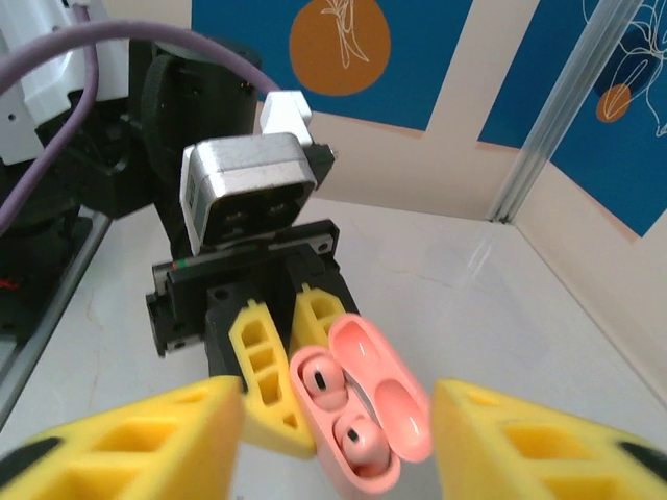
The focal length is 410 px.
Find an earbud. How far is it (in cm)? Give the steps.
Position in the image: (323, 377)
Endpoints: (314, 356), (335, 409)
Span in pixels = √((335 - 314)² + (409 - 356)²) = 57 px
True span ≈ 2.0 cm
Distance from the camera = focal length · true span / span in pixels = 410 · 2.0 / 57 = 14.4 cm
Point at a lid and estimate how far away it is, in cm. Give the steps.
Position in the image: (397, 398)
Endpoints: (343, 316), (430, 453)
Span in pixels = √((430 - 343)² + (453 - 316)²) = 162 px
True span ≈ 5.7 cm
Distance from the camera = focal length · true span / span in pixels = 410 · 5.7 / 162 = 14.4 cm
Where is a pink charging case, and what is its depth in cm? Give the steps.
Position in the image: (365, 354)
Endpoints: (310, 345), (399, 466)
Span in pixels = √((399 - 310)² + (466 - 345)²) = 150 px
True span ≈ 5.4 cm
Distance from the camera = focal length · true span / span in pixels = 410 · 5.4 / 150 = 14.8 cm
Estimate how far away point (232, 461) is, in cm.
8.7
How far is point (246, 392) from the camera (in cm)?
15.9
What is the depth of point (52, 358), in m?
0.38
